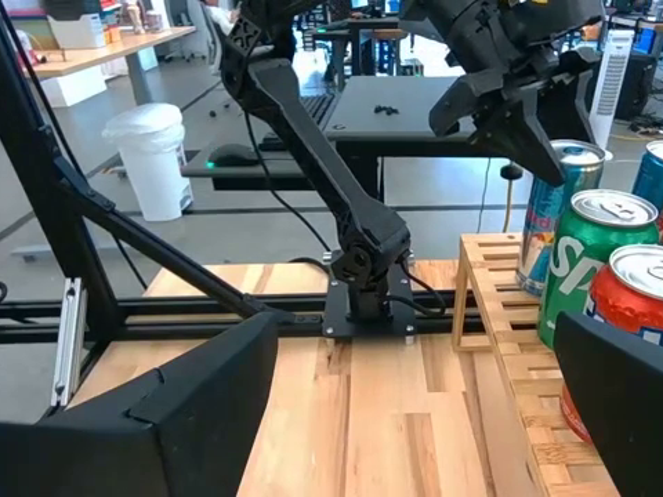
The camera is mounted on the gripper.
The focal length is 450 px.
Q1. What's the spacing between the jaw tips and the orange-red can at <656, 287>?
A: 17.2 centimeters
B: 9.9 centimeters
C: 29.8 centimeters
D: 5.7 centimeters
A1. A: 17.2 centimeters

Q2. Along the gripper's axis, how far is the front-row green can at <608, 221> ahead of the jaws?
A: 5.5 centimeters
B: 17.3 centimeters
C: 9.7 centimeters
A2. B: 17.3 centimeters

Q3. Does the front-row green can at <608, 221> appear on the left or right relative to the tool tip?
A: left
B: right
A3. B: right

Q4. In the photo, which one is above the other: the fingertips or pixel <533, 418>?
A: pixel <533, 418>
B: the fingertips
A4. B: the fingertips

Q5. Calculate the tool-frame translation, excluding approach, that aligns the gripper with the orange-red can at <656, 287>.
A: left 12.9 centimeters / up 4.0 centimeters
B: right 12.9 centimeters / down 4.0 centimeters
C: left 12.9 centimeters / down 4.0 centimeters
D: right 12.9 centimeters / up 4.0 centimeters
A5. B: right 12.9 centimeters / down 4.0 centimeters

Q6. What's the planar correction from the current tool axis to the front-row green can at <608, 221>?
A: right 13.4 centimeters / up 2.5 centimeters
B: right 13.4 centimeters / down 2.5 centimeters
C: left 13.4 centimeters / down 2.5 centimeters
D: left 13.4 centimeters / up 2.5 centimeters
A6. B: right 13.4 centimeters / down 2.5 centimeters

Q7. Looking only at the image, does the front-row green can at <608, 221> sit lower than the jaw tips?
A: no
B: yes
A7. A: no

